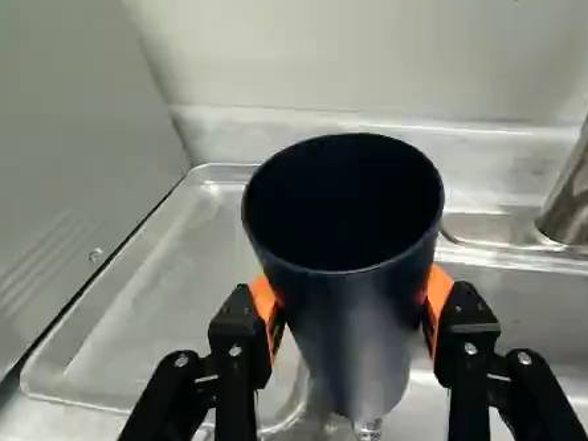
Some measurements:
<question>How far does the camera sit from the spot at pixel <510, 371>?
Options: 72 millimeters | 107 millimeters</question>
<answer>107 millimeters</answer>
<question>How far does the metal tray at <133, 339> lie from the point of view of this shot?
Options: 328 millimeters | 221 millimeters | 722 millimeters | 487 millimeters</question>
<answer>328 millimeters</answer>
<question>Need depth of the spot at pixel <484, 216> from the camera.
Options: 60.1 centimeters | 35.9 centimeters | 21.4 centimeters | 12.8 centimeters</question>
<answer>35.9 centimeters</answer>
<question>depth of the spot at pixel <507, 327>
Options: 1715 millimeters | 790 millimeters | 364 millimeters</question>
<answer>364 millimeters</answer>
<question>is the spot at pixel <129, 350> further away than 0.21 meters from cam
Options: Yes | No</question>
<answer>Yes</answer>
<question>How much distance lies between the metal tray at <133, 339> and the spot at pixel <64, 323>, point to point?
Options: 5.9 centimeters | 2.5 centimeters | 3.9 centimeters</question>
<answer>5.9 centimeters</answer>
